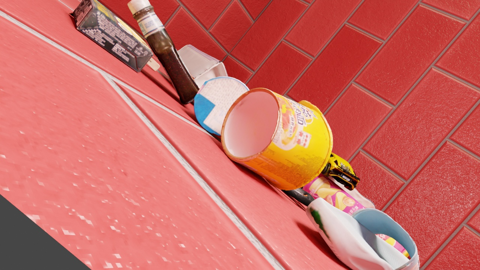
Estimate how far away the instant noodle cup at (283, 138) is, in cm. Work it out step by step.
Opposite edges: (229, 108), (325, 166)
True span across the line of sight: about 16.4 cm
Apparent span = sqrt((325 - 229)^2 + (166 - 108)^2) = 112 px
Focal length: about 340 px
Depth = focal length * true span / apparent span = 340 * 16.4 / 112 = 49.8 cm
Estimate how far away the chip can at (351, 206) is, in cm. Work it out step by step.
Opposite edges: (303, 187), (410, 256)
True span across the line of sight: about 24.0 cm
Apparent span = sqrt((410 - 303)^2 + (256 - 187)^2) = 127 px
Depth = focal length * true span / apparent span = 340 * 24.0 / 127 = 64.3 cm
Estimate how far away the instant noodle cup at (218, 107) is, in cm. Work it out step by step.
Opposite edges: (235, 78), (203, 128)
True span across the line of sight: about 10.4 cm
Apparent span = sqrt((235 - 203)^2 + (128 - 78)^2) = 59 px
Depth = focal length * true span / apparent span = 340 * 10.4 / 59 = 59.9 cm
